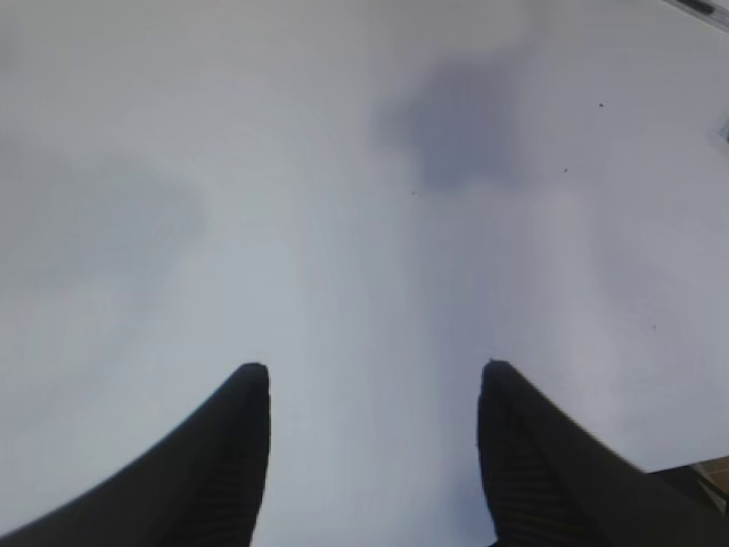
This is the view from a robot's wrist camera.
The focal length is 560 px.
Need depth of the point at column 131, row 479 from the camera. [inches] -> The z-distance from the camera to the point at column 131, row 479 is 3.0in.
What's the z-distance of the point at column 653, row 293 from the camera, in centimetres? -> The point at column 653, row 293 sits 31.1cm from the camera.
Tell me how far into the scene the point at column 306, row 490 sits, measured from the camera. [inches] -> The range from the camera to the point at column 306, row 490 is 11.9in.
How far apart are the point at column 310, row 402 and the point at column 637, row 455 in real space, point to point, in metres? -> From the point at column 310, row 402 to the point at column 637, row 455 it is 0.182m.
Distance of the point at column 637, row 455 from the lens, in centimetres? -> From the lens, the point at column 637, row 455 is about 31.1cm away.
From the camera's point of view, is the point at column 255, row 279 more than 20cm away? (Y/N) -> Y.
